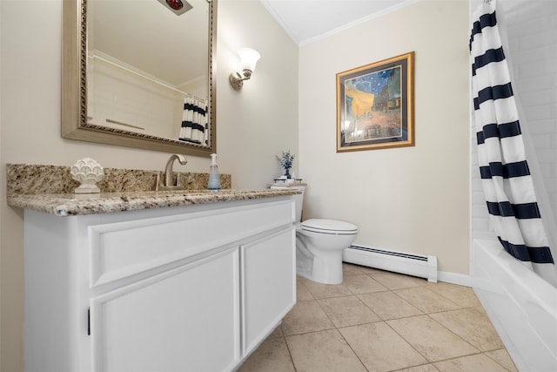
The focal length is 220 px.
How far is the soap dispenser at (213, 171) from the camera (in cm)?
116.9
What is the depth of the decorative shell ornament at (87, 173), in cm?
74.9
